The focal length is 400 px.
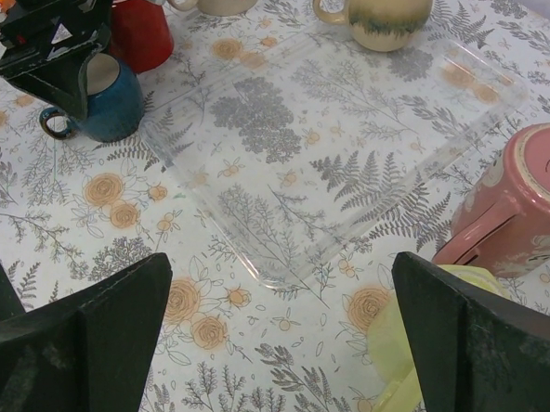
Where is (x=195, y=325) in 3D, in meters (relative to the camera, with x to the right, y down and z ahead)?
(-0.068, 0.103, 0.345)

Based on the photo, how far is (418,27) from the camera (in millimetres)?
457

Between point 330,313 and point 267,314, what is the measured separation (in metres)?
0.055

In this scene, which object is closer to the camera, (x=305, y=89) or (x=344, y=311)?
(x=344, y=311)

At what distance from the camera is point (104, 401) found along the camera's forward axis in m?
0.097

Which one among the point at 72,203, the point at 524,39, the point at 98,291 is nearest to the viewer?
the point at 98,291

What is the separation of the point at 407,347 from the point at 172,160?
29.9 cm

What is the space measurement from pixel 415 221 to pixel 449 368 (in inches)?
11.99

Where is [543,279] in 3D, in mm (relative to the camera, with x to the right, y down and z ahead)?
(243, 67, 355)

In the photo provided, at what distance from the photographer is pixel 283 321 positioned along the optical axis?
344 mm

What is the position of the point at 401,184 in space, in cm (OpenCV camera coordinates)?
(13.0, -2.2, 40.9)

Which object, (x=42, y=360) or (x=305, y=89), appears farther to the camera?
(x=305, y=89)

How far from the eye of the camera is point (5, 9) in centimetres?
52.1

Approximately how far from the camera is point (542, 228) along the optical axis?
279 millimetres

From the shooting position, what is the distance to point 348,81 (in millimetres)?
483

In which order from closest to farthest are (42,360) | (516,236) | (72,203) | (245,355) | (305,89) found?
1. (42,360)
2. (516,236)
3. (245,355)
4. (72,203)
5. (305,89)

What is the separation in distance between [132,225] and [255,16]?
0.336m

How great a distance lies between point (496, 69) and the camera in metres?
0.487

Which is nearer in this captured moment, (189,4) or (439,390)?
(439,390)

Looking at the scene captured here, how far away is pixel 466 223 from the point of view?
0.344 m

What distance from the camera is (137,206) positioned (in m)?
0.405

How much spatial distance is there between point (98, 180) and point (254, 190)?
163 mm

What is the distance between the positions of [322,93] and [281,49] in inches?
3.58
